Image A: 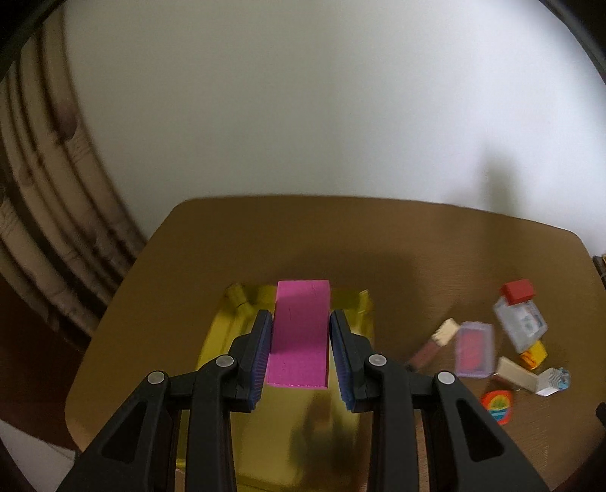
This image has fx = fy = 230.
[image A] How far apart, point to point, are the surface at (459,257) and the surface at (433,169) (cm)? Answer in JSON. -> {"result_cm": 17.2}
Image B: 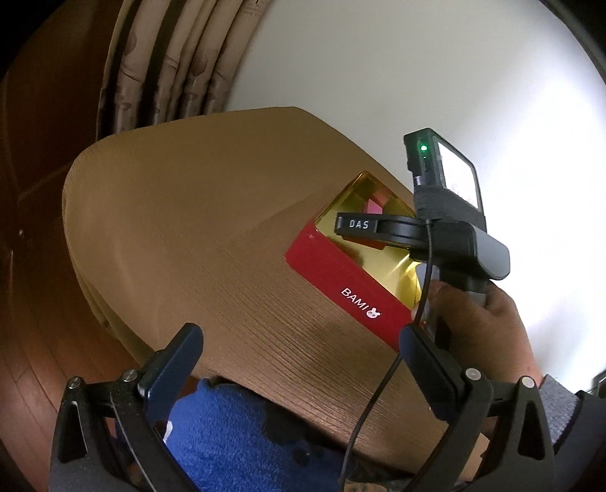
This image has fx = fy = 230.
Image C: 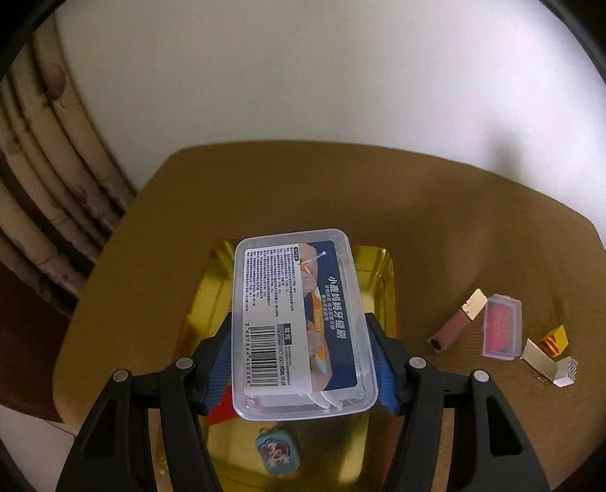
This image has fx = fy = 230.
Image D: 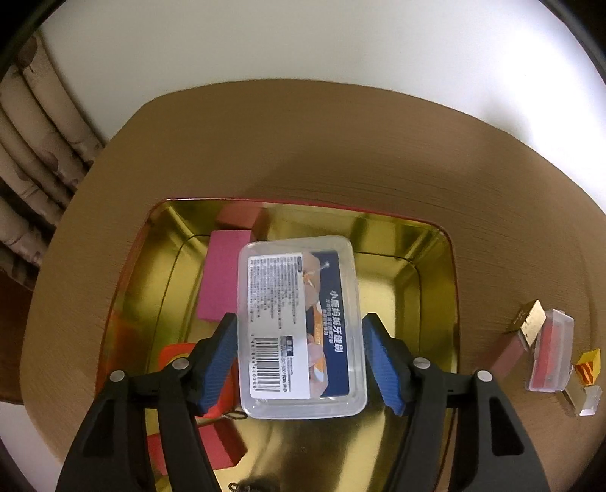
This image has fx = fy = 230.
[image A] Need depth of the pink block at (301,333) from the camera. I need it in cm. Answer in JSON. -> {"result_cm": 11.2}
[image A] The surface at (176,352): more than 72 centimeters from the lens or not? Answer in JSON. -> {"result": false}
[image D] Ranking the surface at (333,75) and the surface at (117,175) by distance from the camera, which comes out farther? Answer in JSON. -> {"result": "surface at (333,75)"}
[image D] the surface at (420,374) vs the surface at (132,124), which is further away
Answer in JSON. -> {"result": "surface at (132,124)"}
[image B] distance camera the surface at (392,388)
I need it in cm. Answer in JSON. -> {"result_cm": 21.7}
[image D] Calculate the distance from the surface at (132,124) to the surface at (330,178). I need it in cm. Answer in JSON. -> {"result_cm": 39.9}
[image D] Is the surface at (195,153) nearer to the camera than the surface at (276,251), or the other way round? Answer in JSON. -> {"result": "surface at (276,251)"}
